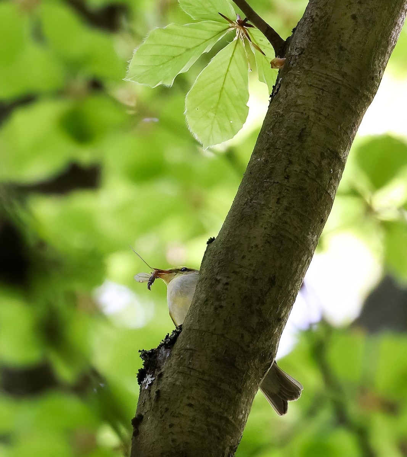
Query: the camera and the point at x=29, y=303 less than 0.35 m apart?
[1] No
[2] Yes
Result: [1]
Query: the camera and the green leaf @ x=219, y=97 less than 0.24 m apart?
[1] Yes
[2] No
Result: [2]
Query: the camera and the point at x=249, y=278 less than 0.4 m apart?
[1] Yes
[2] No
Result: [1]
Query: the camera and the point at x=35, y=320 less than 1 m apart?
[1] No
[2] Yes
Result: [2]
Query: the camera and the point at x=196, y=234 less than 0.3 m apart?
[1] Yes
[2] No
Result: [2]
